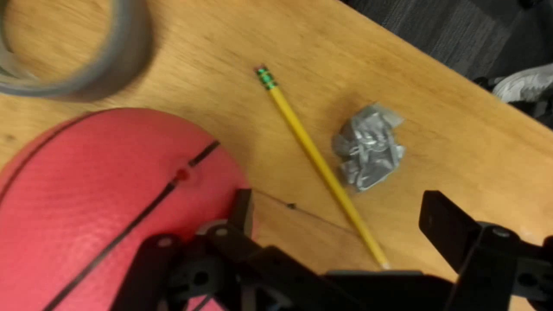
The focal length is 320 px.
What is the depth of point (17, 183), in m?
0.11
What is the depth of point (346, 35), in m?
0.22
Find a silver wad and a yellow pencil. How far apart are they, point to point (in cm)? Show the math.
Silver wad: pixel (365, 146), depth ≈ 21.1 cm
Yellow pencil: pixel (265, 78), depth ≈ 20.7 cm
Offset across the image ≈ 8.0 cm
Depth offset = 21.1 - 20.7 = 0.4 cm
Distance = √(offset across the image² + depth offset²) = √(8.0² + 0.4²) = 8.0 cm
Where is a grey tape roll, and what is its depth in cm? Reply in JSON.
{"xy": [104, 76], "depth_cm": 16.0}
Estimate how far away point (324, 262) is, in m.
0.24
